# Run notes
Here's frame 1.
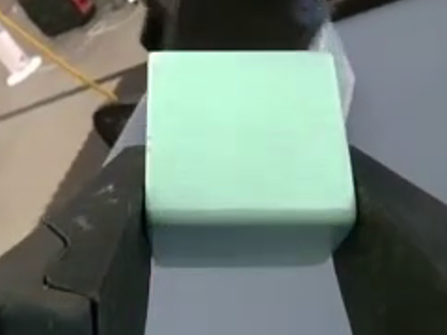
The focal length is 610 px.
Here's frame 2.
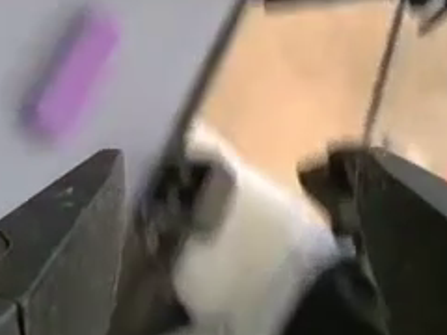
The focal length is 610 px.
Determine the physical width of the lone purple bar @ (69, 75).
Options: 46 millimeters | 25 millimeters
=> 25 millimeters
